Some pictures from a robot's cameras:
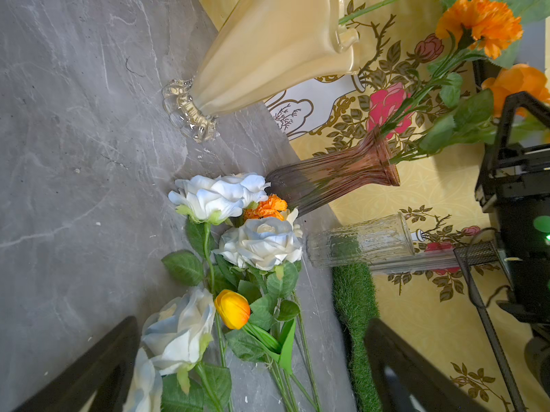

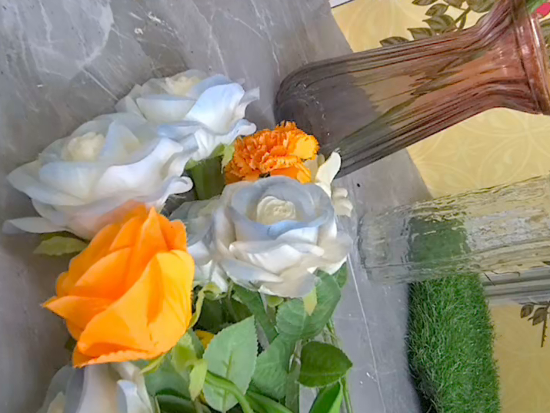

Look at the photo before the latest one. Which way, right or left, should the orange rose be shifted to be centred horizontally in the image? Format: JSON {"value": "left"}
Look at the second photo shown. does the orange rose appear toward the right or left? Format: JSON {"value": "left"}
